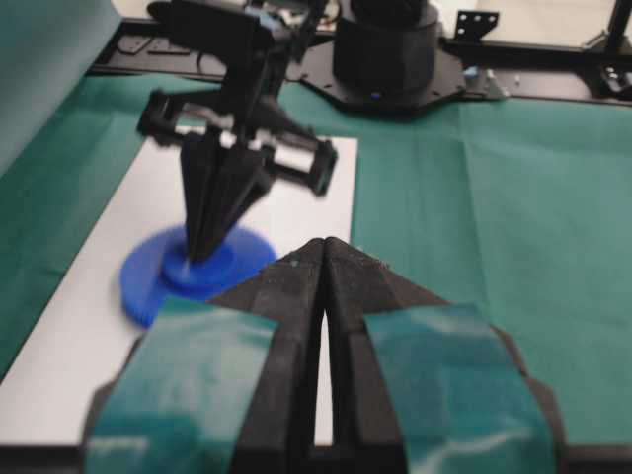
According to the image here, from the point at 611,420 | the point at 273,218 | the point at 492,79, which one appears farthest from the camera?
the point at 492,79

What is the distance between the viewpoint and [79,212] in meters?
0.583

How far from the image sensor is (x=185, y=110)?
46.0 centimetres

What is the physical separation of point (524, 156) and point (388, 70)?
18.8 cm

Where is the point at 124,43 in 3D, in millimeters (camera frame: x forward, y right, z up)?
(942, -270, 284)

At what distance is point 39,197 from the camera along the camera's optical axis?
600mm

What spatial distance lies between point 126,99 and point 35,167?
0.548 ft

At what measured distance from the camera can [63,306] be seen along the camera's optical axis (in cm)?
47.8

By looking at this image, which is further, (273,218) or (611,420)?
(273,218)

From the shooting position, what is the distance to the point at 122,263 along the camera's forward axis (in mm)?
520

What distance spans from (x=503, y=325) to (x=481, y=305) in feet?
0.079

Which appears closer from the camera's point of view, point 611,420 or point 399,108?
point 611,420

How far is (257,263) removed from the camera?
0.499m

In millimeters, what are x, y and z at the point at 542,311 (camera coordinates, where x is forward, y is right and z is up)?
(486, 184, -61)

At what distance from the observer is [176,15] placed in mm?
396

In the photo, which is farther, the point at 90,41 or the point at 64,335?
the point at 90,41

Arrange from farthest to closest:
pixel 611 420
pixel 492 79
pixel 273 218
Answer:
pixel 492 79 > pixel 273 218 > pixel 611 420

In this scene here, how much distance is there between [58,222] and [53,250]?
0.134 ft

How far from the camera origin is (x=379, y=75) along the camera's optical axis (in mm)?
747

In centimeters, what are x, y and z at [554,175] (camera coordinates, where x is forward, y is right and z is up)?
(64.8, 25.8, 6.0)

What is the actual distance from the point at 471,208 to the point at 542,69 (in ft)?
1.290

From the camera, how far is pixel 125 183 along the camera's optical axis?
2.035 feet

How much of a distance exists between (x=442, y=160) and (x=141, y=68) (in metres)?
0.450
